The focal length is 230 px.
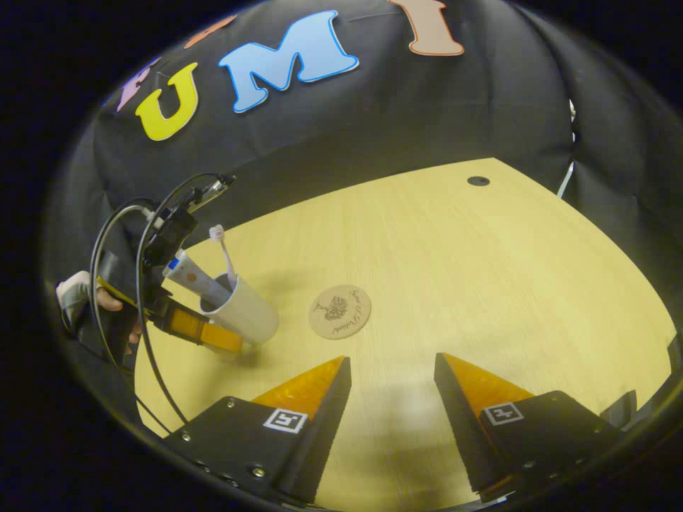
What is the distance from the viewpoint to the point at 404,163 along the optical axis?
0.568 meters

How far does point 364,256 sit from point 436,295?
5.97 inches

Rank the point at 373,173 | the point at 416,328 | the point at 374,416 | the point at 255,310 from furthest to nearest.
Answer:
the point at 373,173, the point at 255,310, the point at 416,328, the point at 374,416

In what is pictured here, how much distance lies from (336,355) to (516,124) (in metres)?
0.754

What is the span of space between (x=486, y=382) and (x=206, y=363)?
1.417 ft

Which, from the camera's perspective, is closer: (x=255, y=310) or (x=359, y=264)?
(x=255, y=310)

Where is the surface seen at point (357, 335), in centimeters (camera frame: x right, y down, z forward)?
(1.8, 11.8, 28.2)

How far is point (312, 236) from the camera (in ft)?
1.628

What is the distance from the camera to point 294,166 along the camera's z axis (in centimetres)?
58.3

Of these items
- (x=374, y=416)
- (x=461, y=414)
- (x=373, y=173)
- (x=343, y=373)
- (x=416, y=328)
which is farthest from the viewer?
(x=373, y=173)

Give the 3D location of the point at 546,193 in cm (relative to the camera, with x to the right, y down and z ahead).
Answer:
(45.1, -17.1, 34.3)

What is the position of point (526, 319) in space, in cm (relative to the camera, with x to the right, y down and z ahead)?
(22.1, 8.9, 19.9)

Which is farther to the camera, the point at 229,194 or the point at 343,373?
the point at 229,194

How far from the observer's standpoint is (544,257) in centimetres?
24.6

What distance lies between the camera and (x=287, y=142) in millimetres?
531

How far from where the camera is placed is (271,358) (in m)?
0.295

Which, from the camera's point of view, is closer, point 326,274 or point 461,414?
point 461,414

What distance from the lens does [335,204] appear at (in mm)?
576

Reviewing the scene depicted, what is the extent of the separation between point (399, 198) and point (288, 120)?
37.3cm

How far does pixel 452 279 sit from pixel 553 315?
15.7cm

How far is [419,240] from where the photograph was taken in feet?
1.224

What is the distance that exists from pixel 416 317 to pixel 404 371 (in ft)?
0.269

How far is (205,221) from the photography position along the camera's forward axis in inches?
28.84
